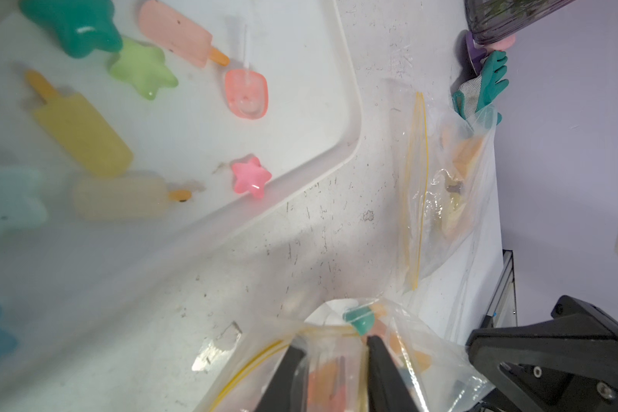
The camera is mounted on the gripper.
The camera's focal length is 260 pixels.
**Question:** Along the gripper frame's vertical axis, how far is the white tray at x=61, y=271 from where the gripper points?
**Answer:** Up 28 mm

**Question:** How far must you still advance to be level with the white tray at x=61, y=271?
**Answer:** 7 mm

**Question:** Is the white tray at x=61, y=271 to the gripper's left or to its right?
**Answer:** Left

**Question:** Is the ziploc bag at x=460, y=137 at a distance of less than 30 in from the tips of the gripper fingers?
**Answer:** Yep

